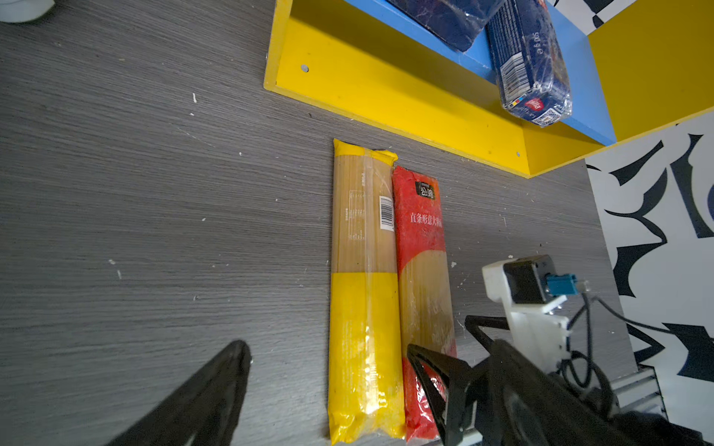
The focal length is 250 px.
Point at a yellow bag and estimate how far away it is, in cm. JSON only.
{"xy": [365, 400], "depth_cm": 23.6}
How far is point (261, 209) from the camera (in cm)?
26.1
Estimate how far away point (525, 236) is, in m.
0.46
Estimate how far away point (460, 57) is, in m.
0.24
